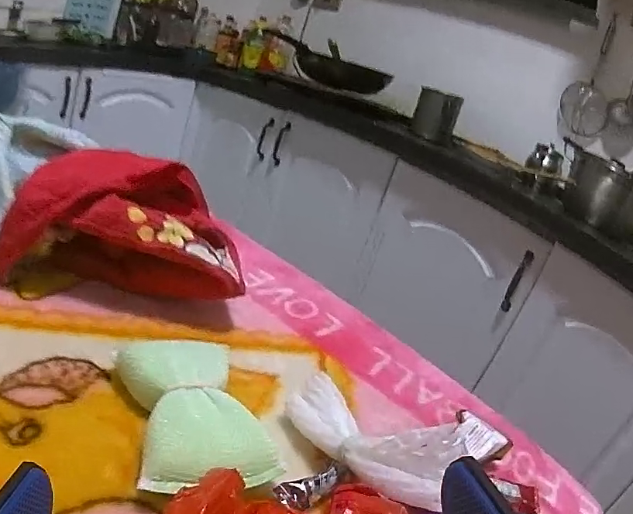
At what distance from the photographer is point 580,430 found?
770mm

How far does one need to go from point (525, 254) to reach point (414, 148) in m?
0.324

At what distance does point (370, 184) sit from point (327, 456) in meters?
0.852

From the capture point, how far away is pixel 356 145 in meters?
1.124

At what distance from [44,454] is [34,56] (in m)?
1.281

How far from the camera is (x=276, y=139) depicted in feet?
4.269

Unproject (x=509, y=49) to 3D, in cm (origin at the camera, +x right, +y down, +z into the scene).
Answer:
(63.5, -68.3, 135.5)

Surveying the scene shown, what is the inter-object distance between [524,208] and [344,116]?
0.492 metres

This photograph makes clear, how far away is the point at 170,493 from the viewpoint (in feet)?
0.789

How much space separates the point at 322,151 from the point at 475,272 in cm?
49.4

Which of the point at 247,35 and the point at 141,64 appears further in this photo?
the point at 247,35

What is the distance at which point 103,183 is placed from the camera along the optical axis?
371 millimetres

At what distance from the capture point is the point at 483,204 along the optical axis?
3.001 ft

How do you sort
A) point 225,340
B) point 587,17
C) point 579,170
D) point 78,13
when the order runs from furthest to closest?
point 78,13 > point 587,17 > point 579,170 > point 225,340

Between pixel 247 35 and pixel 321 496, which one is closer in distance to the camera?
pixel 321 496

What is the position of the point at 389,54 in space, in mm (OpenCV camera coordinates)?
(288, -757, 1658)

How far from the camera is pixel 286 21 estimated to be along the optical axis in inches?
75.15

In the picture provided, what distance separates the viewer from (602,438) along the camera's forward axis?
738mm

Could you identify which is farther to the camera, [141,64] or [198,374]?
[141,64]

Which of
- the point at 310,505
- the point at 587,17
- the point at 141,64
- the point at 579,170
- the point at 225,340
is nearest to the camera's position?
the point at 310,505

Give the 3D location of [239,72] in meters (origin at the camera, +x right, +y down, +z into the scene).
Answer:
(-0.233, -0.624, 1.502)

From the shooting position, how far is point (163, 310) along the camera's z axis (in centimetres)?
41.3

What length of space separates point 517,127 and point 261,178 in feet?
2.647
